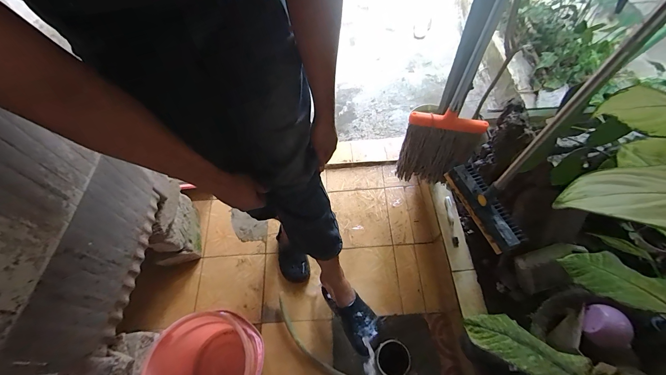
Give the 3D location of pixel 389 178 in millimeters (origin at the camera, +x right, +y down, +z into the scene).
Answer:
(242, -38, 1245)

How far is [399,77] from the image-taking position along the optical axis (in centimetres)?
168.1

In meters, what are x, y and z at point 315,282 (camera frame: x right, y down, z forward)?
(-0.064, 0.347, 1.053)

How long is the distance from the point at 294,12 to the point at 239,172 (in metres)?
0.283

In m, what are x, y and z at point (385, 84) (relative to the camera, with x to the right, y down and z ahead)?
(0.298, -0.590, 1.650)

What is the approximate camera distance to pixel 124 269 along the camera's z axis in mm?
681

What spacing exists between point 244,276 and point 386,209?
0.608m

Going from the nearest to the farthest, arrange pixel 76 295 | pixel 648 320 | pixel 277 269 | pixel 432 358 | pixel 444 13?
pixel 76 295, pixel 648 320, pixel 432 358, pixel 277 269, pixel 444 13

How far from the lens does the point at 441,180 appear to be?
38.23 inches

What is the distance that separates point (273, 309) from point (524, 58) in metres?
1.642

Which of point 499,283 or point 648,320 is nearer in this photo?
point 648,320

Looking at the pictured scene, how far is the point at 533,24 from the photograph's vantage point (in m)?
1.466

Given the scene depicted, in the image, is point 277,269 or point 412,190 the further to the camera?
point 412,190

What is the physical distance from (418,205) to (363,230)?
0.824ft

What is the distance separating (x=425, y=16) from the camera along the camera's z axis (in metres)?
1.893

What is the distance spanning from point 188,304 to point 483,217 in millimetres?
1001

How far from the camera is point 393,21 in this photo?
1.992 meters

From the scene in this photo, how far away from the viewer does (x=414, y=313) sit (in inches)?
38.83

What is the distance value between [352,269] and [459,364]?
0.438m

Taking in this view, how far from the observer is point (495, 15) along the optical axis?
22.32 inches

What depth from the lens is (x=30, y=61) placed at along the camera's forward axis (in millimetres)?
269

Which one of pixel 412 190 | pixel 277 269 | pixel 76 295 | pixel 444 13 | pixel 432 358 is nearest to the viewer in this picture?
pixel 76 295

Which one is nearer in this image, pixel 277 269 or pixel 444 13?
pixel 277 269
